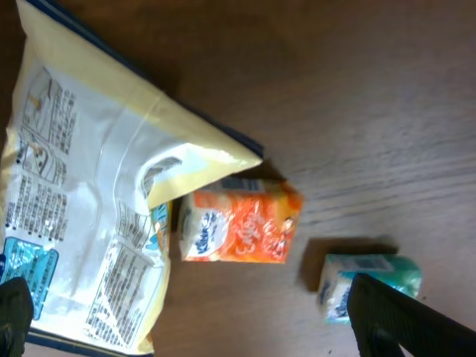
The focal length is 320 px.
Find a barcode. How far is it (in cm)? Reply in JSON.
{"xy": [168, 163], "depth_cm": 15.2}
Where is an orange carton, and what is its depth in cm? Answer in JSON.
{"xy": [241, 212], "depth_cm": 20.1}
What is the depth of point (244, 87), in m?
0.194
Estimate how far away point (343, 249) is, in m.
0.262
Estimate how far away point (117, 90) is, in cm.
14.0
